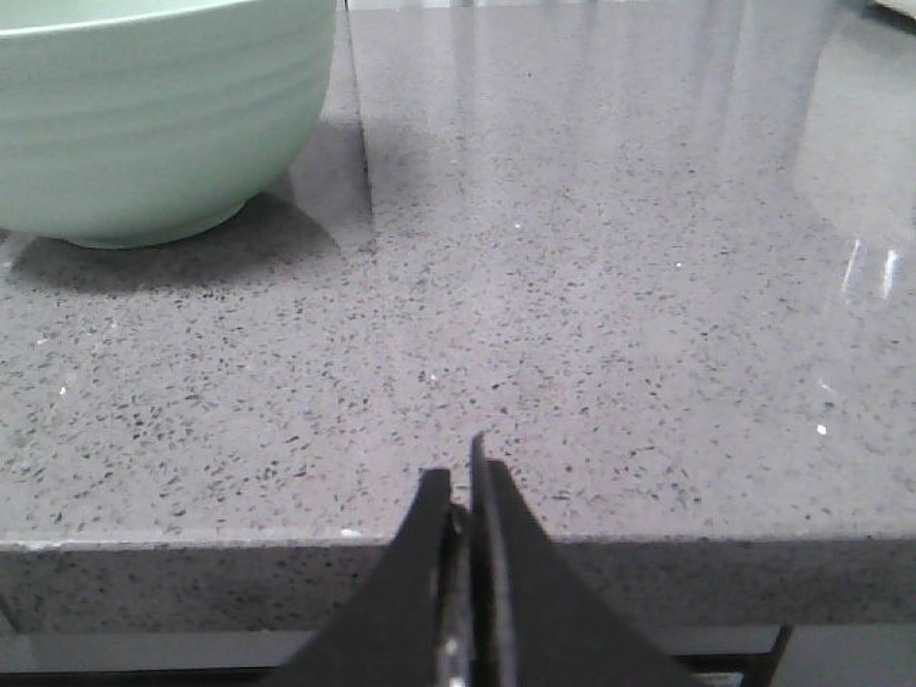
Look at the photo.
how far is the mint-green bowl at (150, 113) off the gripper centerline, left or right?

Left by 4.0 inches.

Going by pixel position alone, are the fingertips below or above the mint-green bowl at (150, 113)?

Below.

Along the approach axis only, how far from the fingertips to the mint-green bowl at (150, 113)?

5.4 inches.

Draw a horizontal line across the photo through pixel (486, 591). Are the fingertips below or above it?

Above.

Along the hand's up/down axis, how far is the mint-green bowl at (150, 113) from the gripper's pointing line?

Up by 2.2 inches.

